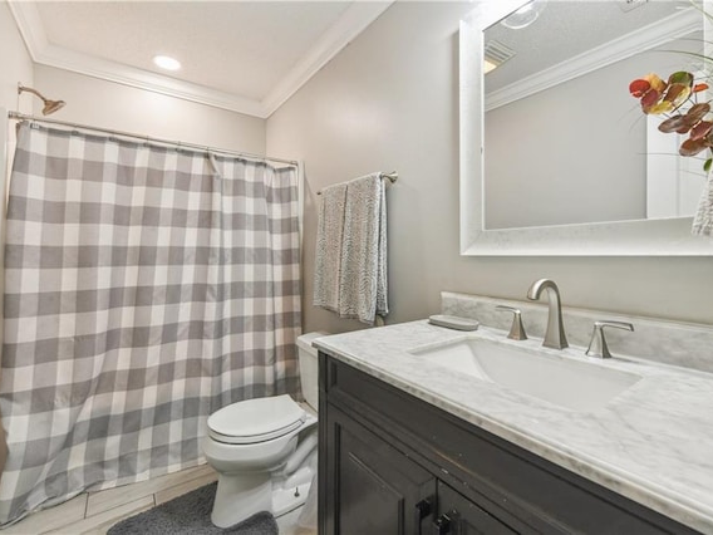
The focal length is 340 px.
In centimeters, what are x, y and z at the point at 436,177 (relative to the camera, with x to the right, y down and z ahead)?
(31, -35, 133)

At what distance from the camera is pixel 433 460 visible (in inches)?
25.0

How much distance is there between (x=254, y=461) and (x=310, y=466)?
379 mm

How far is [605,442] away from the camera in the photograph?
0.43 m

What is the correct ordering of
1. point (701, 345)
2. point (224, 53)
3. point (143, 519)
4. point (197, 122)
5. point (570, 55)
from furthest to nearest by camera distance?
point (197, 122), point (224, 53), point (143, 519), point (570, 55), point (701, 345)

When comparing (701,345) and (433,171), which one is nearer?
(701,345)

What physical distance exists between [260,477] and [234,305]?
892 millimetres

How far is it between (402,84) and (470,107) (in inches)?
16.8

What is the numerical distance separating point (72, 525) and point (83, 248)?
1150mm

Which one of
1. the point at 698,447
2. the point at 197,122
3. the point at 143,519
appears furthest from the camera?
the point at 197,122

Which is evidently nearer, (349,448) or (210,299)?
(349,448)

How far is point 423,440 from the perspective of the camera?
66 cm

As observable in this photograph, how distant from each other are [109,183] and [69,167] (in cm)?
15

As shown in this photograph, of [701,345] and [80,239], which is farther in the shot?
[80,239]

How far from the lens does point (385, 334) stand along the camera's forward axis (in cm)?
102

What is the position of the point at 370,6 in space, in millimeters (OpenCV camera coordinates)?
(71, -1229, 1624)

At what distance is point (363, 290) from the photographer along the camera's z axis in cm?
149

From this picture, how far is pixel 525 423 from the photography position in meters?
0.49

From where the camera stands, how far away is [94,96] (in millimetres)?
2242

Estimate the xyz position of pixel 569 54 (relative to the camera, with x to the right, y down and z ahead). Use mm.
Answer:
(613, -612, 970)

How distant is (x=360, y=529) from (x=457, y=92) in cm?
138

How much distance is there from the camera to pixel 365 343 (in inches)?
36.4

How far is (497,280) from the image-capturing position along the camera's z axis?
1.12 meters
